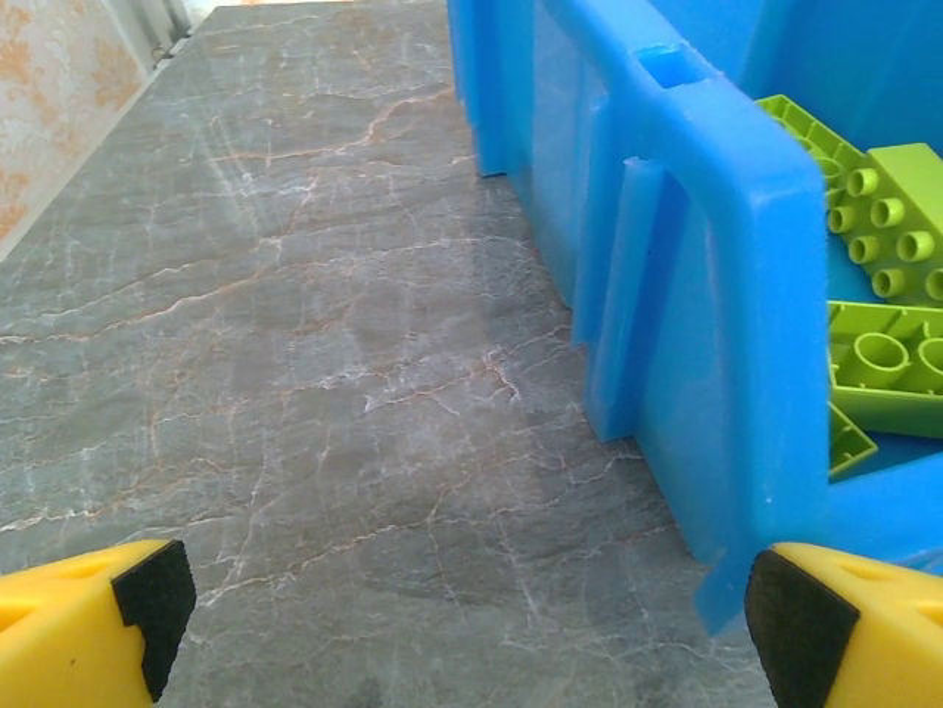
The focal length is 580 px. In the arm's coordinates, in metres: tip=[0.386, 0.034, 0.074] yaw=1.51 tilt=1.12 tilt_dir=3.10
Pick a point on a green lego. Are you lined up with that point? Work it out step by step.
Green lego: pixel (886, 347)
Where the gripper would land if lowered straight down: (485, 655)
Gap right in the picture: about 0.111 m
Gap up in the picture: about 0.068 m
Picture right, in the arm's axes = (cos(yaw), sin(yaw)) = (cos(1.51), sin(1.51)) = (0.061, 0.998)
Picture up, in the arm's axes = (-sin(yaw), cos(yaw)) = (-0.998, 0.061)
Move = gap right * picture right + gap up * picture up = 0.111 * (0.061, 0.998) + 0.068 * (-0.998, 0.061) = (-0.061, 0.115) m
New position = tip + move = (0.386, 0.034) + (-0.061, 0.115) = (0.325, 0.149) m
Length of the move = sqrt((-0.061)^2 + 0.115^2) = 0.130 m
Lined up (within 0.02 m)? 0.130 >= 0.02, so no
